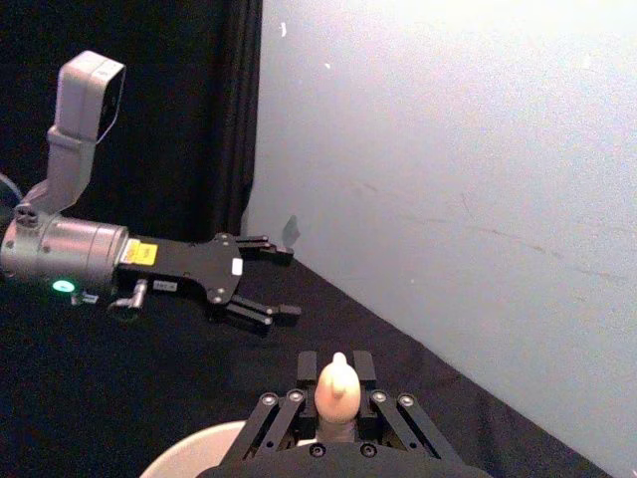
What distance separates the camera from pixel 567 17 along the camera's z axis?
377mm

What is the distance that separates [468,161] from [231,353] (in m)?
0.359

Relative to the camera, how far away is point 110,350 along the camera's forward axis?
42.3cm

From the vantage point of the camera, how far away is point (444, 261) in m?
0.506

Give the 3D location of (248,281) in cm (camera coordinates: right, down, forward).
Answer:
(-11.4, 7.0, 65.7)

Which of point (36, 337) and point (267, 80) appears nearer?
point (36, 337)

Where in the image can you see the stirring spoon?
[339, 389]

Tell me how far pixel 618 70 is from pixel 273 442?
0.420 m

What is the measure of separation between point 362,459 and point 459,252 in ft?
1.403

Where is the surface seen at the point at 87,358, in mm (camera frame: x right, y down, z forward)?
(-239, 124, 405)

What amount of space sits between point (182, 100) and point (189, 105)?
0.018 m

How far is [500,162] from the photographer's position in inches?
17.22

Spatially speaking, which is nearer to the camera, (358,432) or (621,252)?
(358,432)

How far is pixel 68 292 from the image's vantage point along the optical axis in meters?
0.304

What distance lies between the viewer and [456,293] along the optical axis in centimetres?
49.1

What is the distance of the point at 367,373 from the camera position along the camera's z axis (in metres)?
0.144

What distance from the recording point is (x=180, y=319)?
0.504 m

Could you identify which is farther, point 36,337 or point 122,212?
point 122,212
